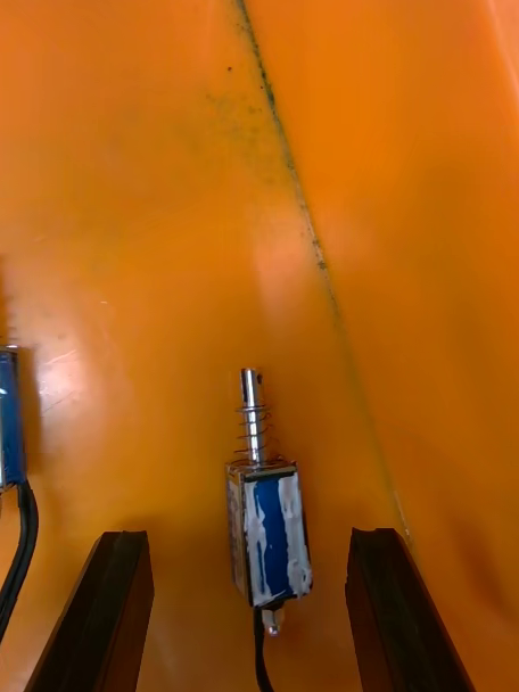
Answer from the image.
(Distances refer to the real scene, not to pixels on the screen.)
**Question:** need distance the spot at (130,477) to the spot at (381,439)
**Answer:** around 2.7 inches

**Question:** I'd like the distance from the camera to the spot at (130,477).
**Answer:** around 4.3 inches

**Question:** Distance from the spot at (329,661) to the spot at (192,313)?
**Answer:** around 4.0 inches

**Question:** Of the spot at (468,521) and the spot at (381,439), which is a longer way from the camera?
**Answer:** the spot at (381,439)

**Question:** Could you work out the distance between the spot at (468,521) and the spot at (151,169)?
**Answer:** around 4.5 inches

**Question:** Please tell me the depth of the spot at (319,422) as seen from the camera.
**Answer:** around 4.9 inches

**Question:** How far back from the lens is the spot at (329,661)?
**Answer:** around 4.8 inches

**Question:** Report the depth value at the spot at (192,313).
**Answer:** around 4.5 inches

